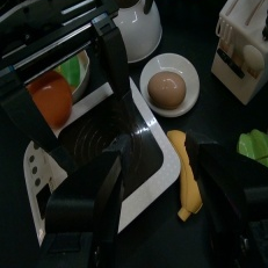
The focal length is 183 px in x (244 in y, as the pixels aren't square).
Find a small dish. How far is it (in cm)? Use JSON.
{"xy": [192, 85], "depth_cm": 27.4}
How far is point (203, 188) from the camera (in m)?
0.116
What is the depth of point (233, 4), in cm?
20.2
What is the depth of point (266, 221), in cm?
7.0
